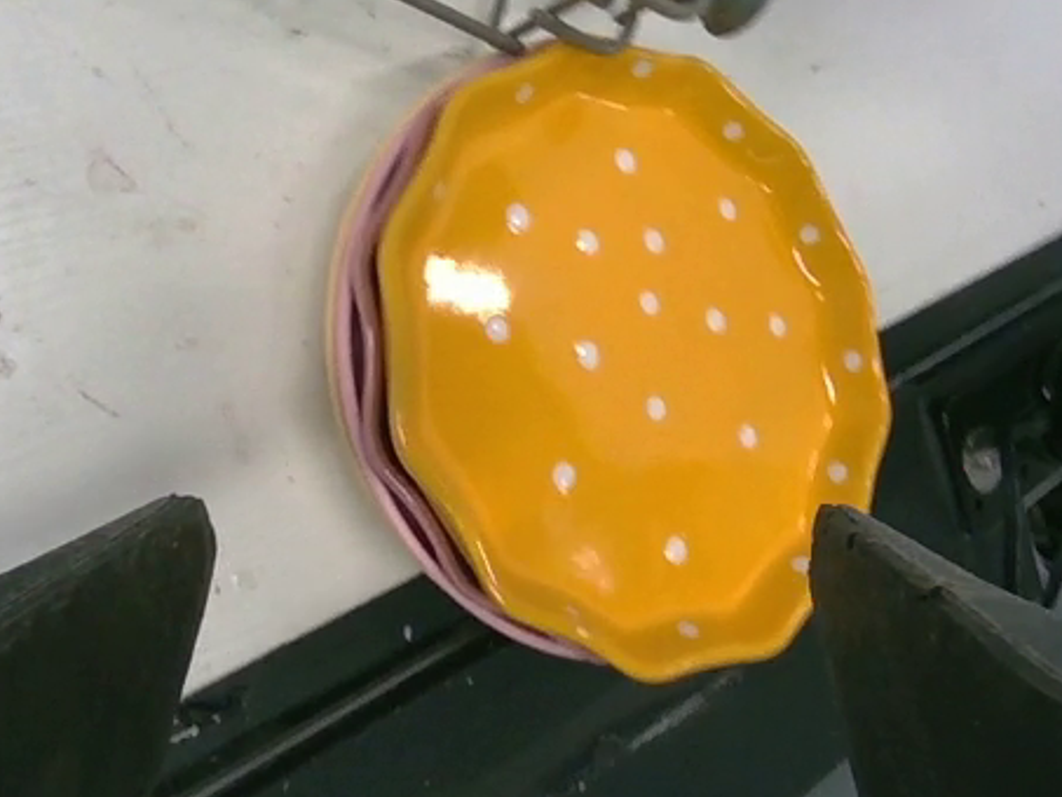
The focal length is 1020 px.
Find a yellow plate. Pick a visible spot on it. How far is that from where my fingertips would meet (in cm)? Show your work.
Where the fingertips would meet: at (508, 520), depth ≈ 14.9 cm
Yellow plate: at (641, 413), depth ≈ 31.7 cm
Forward = object depth − fingertip depth = 31.7 − 14.9 = 16.8 cm
Right of the fingertips ≈ 3.6 cm
Down from the fingertips ≈ -1.4 cm
Distance = √(forward² + right² + down²) = √(16.8² + 3.6² + (-1.4)²) = 17.2 cm
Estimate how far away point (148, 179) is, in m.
0.29
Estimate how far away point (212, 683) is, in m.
0.30
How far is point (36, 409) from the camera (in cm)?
27.0
